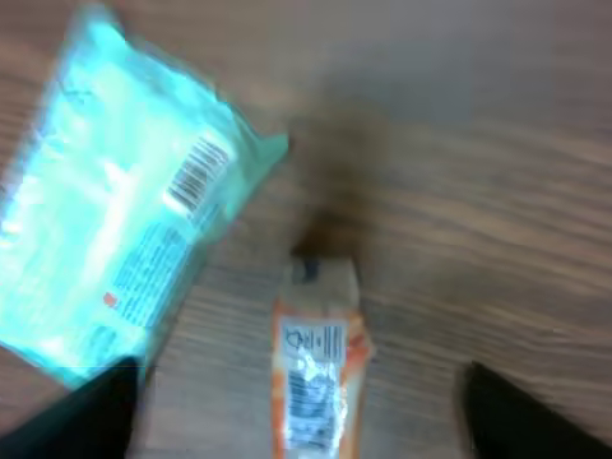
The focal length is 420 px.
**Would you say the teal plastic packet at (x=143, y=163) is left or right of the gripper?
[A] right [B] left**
[B]

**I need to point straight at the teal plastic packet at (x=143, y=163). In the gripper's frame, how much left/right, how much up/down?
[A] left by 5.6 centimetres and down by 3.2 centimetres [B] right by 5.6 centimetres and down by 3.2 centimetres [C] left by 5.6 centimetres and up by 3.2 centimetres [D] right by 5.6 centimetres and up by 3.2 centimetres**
[C]

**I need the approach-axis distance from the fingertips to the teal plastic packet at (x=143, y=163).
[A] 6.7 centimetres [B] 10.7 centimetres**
[A]

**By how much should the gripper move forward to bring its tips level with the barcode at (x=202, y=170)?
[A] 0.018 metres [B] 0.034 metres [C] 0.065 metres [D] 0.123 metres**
[C]

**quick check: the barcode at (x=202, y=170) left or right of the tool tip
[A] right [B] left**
[B]

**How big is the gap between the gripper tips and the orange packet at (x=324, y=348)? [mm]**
20 millimetres

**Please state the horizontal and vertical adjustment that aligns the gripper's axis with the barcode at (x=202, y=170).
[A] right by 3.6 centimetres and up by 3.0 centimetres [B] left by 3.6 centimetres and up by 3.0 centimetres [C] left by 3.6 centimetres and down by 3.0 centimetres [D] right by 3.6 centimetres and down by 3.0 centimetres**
[B]

